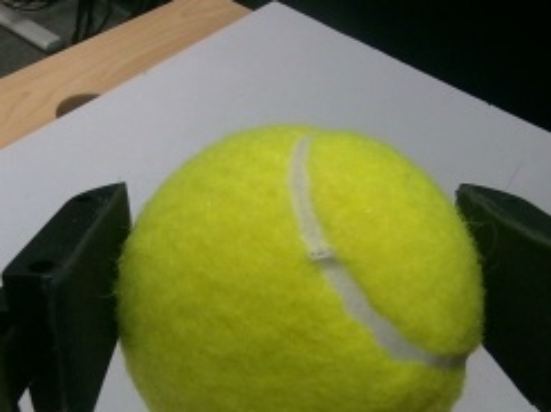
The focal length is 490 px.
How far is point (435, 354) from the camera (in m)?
0.077
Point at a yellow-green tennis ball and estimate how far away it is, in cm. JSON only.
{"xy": [301, 294], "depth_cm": 7.2}
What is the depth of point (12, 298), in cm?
7.5
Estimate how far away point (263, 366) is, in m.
0.074
